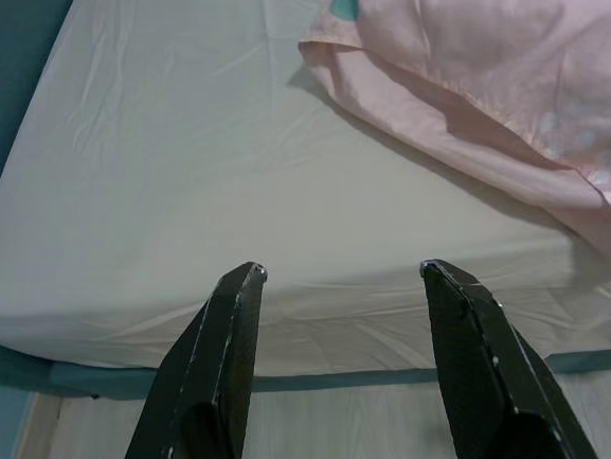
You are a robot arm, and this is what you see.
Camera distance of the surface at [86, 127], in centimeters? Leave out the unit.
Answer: 59.9
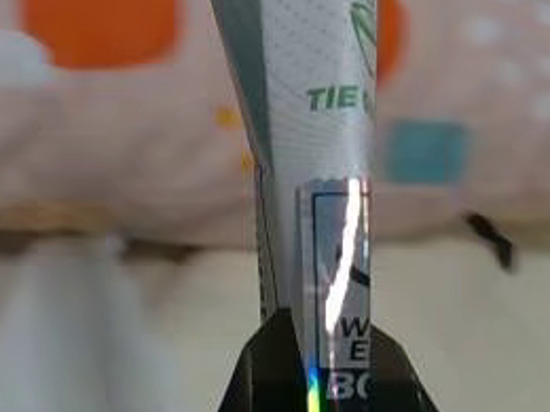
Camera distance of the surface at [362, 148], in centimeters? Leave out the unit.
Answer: 7.3
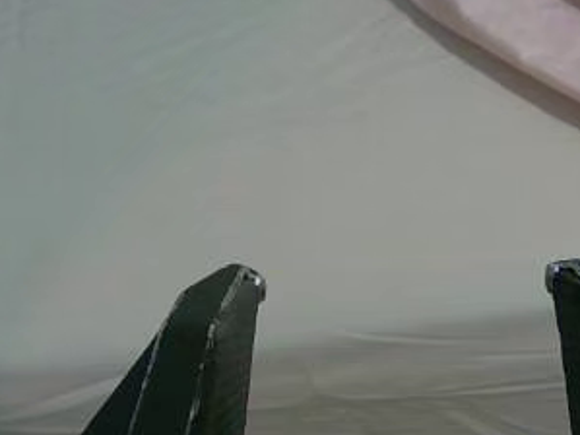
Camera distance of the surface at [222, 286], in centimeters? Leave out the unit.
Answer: 10.0
